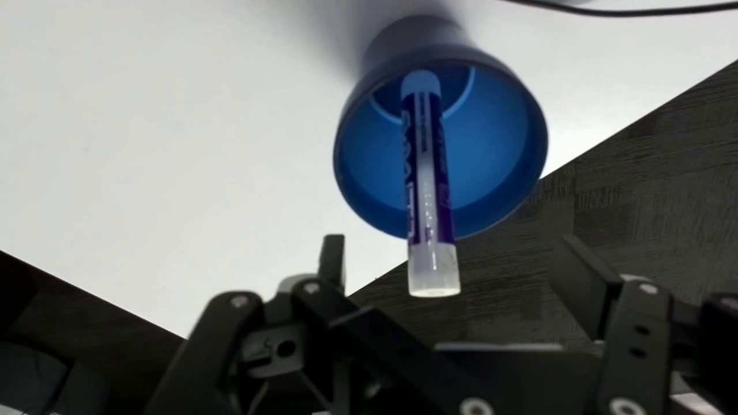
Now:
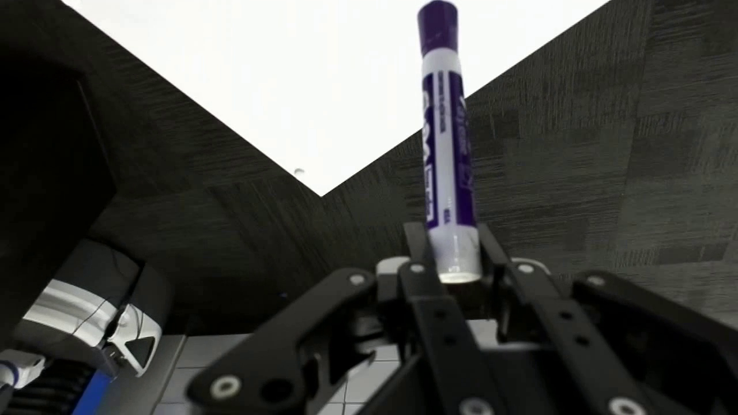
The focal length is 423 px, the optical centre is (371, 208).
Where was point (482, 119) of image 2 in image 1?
hidden
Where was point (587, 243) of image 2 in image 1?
[543, 311]
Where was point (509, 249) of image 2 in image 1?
[467, 321]
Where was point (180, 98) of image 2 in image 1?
hidden
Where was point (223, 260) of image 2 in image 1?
[164, 352]
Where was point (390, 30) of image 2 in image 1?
[290, 215]
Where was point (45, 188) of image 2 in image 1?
out of view
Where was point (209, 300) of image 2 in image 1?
[149, 395]
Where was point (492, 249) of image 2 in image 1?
on the gripper
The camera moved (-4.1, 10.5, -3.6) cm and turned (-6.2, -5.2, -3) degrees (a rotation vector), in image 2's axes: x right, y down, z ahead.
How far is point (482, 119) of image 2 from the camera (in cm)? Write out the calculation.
In image 1: hidden, so can't triangulate
Estimated depth ≈ 109.4 cm
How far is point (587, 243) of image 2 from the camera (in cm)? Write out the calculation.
In image 1: (543, 311)
Lens distortion: small
With the camera's turn undone = (543, 311) rotated by (6.2, 5.2, 3) degrees = (581, 277)
Shift in y = 277 - 243 = 34 px
Pixels from centre = 277 - 208 = 69 px
Depth = (focal length · move down - pixels from centre · move ahead) / shift = (423 · 10.5 - 69 · (-3.6)) / 34 = (4441.5 - (-248.4)) / 34 = 4689.9 / 34 = 137.9 cm
